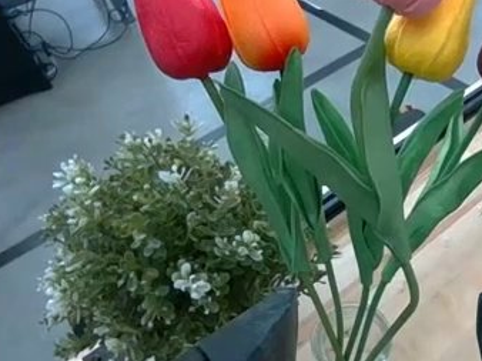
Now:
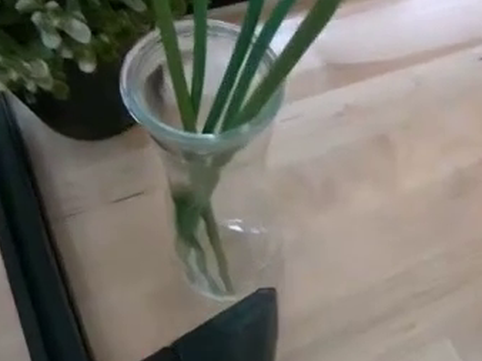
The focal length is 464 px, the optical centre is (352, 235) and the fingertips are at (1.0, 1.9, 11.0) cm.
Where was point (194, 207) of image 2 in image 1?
out of view
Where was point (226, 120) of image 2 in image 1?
out of view
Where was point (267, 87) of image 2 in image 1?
[387, 338]
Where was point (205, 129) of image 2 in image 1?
out of view
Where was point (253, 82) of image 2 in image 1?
[371, 329]
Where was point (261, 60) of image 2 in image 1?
[374, 317]
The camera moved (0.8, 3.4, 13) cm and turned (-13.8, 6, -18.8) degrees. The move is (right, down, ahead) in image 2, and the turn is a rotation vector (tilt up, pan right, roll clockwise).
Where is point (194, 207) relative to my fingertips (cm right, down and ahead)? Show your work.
Same point in image 1: out of view, so can't triangulate
Depth ~ 18.4 cm
Right of the camera = (x - centre x) * depth / focal length = (194 - 352) * 18.4 / 464 = -6.3 cm
Down from the camera = (y - centre y) * depth / focal length = (207 - 235) * 18.4 / 464 = -1.1 cm
From the fingertips = (right, down, depth) - fingertips = (-6.3, -1.1, 18.4) - (1.0, 1.9, 11.0) = (-7.3, -3.0, 7.4) cm
Between the fingers? no
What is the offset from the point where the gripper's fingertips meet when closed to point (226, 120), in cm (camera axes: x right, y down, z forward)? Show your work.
Same point in image 1: out of view, so can't triangulate
Depth ~ 14.8 cm
Right of the camera = (x - centre x) * depth / focal length = (226 - 352) * 14.8 / 464 = -4.0 cm
Down from the camera = (y - centre y) * depth / focal length = (120 - 235) * 14.8 / 464 = -3.7 cm
From the fingertips = (right, down, depth) - fingertips = (-4.0, -3.7, 14.8) - (1.0, 1.9, 11.0) = (-5.0, -5.6, 3.8) cm
Between the fingers? no
